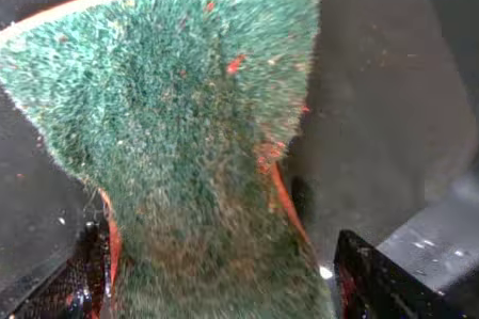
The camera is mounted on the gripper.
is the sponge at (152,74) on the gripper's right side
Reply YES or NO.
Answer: NO
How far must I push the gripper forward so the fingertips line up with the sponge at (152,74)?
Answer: It's 0.6 centimeters.
